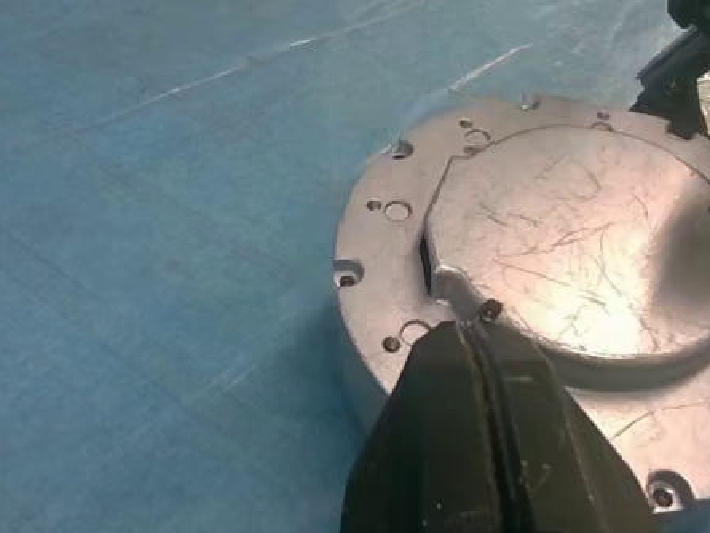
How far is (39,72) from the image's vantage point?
0.212 meters

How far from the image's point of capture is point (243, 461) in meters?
0.119

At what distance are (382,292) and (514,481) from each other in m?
0.055

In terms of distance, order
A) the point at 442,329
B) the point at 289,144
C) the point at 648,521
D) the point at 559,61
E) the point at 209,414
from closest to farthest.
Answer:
the point at 648,521 → the point at 442,329 → the point at 209,414 → the point at 289,144 → the point at 559,61

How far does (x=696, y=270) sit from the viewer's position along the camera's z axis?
0.109 m

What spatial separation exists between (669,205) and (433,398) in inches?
2.99

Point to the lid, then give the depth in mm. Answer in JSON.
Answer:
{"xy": [600, 256], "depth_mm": 110}

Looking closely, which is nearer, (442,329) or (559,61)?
(442,329)

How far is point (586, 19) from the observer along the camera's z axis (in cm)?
30.2

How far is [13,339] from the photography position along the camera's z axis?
0.445 feet

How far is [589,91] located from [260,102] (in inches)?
5.15

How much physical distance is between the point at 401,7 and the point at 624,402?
0.235m

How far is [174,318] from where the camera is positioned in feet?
0.470

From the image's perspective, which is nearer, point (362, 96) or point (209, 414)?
point (209, 414)

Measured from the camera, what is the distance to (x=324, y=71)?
0.234 m

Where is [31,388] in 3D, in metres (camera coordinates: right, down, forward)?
(-0.064, 0.024, 0.127)

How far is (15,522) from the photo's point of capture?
0.355 ft

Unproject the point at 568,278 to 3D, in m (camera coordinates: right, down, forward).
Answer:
(0.037, 0.002, 0.107)
